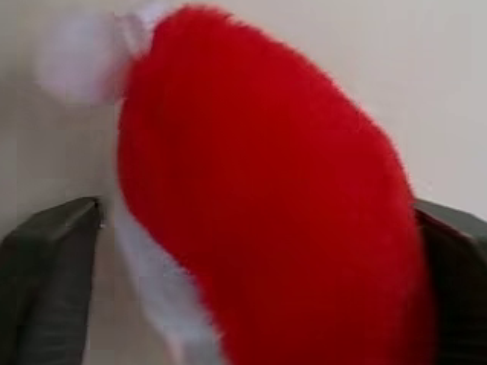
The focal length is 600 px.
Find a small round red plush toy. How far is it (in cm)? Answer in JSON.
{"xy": [264, 214], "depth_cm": 7.1}
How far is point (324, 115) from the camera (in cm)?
7.6
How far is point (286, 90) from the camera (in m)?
0.076
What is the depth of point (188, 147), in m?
0.073
